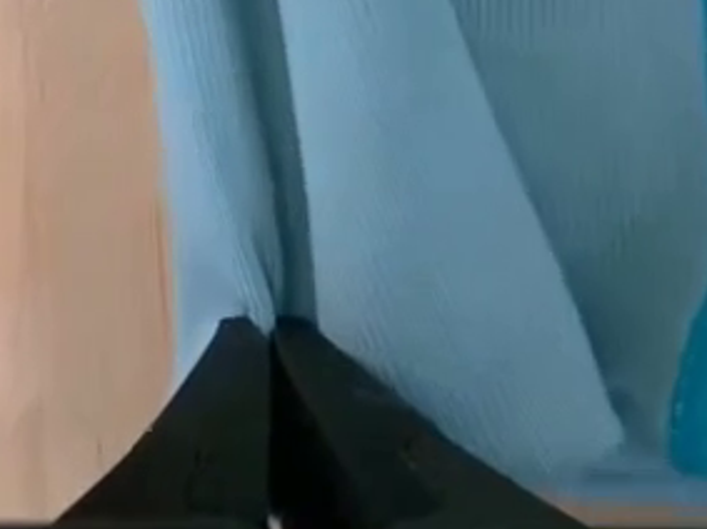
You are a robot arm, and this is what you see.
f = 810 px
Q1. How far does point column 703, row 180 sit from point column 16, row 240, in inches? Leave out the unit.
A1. 4.7

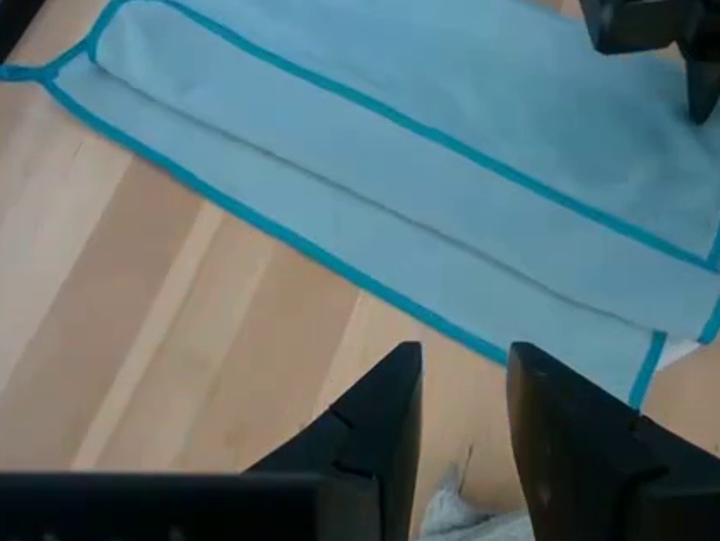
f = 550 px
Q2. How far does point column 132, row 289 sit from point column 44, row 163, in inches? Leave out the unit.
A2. 3.6

